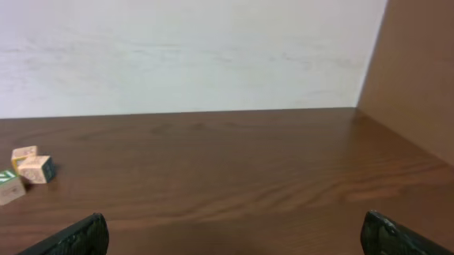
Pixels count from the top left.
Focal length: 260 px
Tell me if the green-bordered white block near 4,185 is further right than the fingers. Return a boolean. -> False
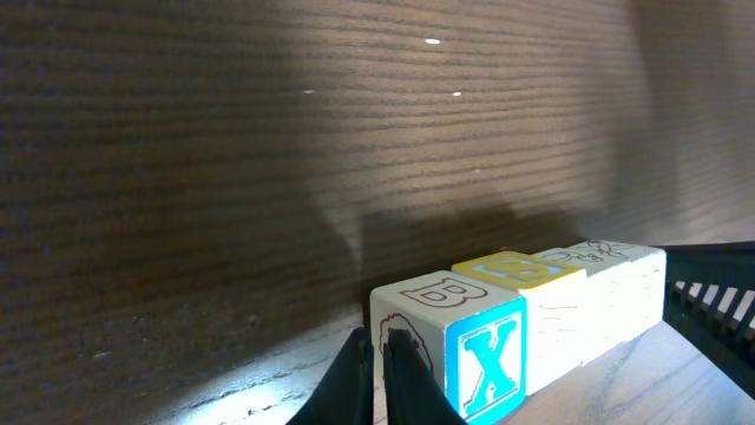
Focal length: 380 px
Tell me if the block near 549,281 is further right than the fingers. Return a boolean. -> True
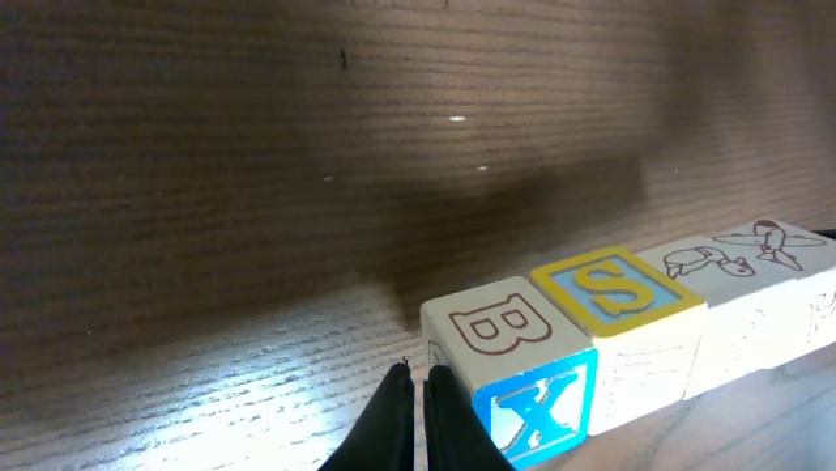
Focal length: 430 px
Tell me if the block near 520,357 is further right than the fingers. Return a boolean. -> True
